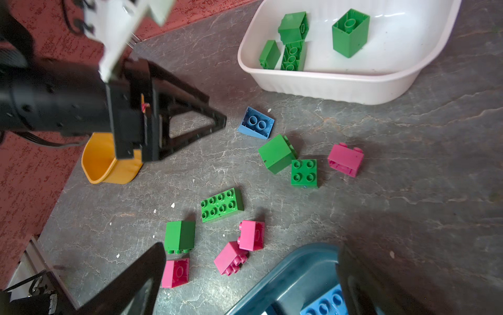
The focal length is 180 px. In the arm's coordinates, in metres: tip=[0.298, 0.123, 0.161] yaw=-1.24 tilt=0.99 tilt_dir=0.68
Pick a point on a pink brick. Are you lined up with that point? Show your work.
Pink brick: pixel (231, 257)
Spot straight below the gripper: (302, 247)
Gap right in the image ≈ -0.082 m
Gap up in the image ≈ -0.010 m
Image right, in the arm's axes = (cos(yaw), sin(yaw)) = (cos(-1.24), sin(-1.24)) = (0.325, -0.946)
Image up, in the arm's axes = (-sin(yaw), cos(yaw)) = (0.946, 0.325)
Move = gap right * image right + gap up * image up = -0.082 * (0.325, -0.946) + (-0.010) * (0.946, 0.325) = (-0.036, 0.074) m
Target = tip + move = (0.298, 0.123) + (-0.036, 0.074) = (0.262, 0.197) m
Distance to move = sqrt((-0.036)^2 + 0.074^2) = 0.082 m
Lined up (within 0.02 m)? 0.082 >= 0.02, so no
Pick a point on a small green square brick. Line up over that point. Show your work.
Small green square brick: pixel (180, 230)
Spot straight below the gripper: (302, 247)
Gap right in the image ≈ -0.172 m
Gap up in the image ≈ 0.021 m
Image right, in the arm's axes = (cos(yaw), sin(yaw)) = (cos(-1.24), sin(-1.24)) = (0.325, -0.946)
Image up, in the arm's axes = (-sin(yaw), cos(yaw)) = (0.946, 0.325)
Move = gap right * image right + gap up * image up = -0.172 * (0.325, -0.946) + 0.021 * (0.946, 0.325) = (-0.036, 0.170) m
Target = tip + move = (0.298, 0.123) + (-0.036, 0.170) = (0.262, 0.293) m
Distance to move = sqrt((-0.036)^2 + 0.170^2) = 0.174 m
Lined up before moving (within 0.02 m)? 0.174 >= 0.02, so no
